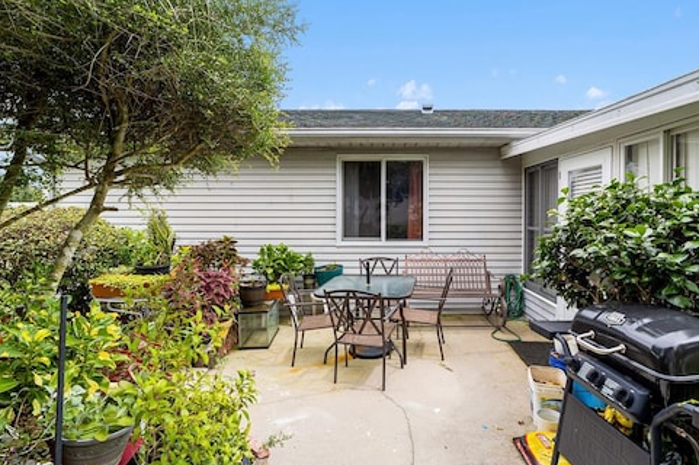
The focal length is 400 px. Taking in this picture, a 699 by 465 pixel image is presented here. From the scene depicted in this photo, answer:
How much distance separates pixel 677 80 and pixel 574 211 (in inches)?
44.6

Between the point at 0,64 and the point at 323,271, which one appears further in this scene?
the point at 323,271

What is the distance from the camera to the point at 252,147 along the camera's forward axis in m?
2.96

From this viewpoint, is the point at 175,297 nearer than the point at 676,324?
No

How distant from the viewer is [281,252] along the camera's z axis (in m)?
5.84

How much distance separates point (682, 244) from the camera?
6.12 feet

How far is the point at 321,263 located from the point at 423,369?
277cm

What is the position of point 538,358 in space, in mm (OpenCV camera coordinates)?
(2055, 1355, 4189)

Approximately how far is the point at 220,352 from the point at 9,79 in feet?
10.1

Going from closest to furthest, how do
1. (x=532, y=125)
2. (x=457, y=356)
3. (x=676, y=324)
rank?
1. (x=676, y=324)
2. (x=457, y=356)
3. (x=532, y=125)

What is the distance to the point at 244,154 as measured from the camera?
303 centimetres

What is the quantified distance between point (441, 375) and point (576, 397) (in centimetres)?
187

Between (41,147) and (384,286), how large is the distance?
3.19m

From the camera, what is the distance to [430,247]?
20.3 ft

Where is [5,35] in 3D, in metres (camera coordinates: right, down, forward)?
(-1.39, -0.81, 1.70)

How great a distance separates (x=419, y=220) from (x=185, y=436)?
4.93m

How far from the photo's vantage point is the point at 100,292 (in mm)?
4532

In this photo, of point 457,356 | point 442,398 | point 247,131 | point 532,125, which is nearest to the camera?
point 247,131

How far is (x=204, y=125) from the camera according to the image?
2493mm

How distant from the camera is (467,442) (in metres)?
2.76

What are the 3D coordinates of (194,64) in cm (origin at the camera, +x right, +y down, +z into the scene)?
(-79, -86, 207)

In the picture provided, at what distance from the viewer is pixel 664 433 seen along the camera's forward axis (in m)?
1.63

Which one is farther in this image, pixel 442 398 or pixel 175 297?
pixel 442 398
